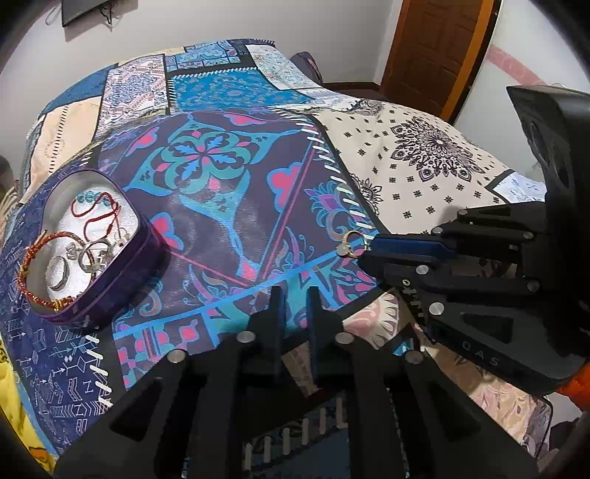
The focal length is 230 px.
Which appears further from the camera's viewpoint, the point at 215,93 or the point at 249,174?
the point at 215,93

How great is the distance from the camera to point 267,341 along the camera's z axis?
0.079 m

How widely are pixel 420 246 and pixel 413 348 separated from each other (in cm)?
6.3

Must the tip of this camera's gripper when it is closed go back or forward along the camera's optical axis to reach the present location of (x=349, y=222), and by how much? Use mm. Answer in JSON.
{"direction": "forward", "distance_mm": 29}

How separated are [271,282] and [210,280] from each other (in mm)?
36

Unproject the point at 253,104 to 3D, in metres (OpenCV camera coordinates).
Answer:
(-0.072, -0.225, 0.334)

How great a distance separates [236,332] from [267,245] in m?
0.057

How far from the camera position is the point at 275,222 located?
0.476 ft

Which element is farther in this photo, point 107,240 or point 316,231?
point 316,231

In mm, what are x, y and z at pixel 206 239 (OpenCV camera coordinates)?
(-55, 1, 130)

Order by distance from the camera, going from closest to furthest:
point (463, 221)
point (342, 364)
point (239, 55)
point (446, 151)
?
1. point (342, 364)
2. point (463, 221)
3. point (446, 151)
4. point (239, 55)

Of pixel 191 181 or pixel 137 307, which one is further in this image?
pixel 191 181

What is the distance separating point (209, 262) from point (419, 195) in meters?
0.165

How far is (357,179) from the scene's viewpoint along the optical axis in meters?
0.179

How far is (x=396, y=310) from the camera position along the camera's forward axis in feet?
0.415

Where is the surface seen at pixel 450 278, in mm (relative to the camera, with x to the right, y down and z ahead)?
(73, 20, 88)

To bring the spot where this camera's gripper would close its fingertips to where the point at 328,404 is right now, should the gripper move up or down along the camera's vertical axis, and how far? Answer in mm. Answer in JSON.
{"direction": "down", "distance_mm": 49}

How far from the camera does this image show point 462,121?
777mm

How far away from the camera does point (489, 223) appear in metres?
0.104

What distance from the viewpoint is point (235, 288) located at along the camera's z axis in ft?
0.406

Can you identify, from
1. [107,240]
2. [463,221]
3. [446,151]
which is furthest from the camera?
[446,151]

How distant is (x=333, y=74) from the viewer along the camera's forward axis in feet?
4.844

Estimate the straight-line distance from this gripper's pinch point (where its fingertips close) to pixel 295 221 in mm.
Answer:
49

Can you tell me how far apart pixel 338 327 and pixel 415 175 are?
0.153 m

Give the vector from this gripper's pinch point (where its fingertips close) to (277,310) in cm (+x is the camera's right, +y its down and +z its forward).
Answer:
(-0.8, -0.2, -3.3)

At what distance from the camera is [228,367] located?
0.200 ft

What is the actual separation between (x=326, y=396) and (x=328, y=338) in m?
0.043
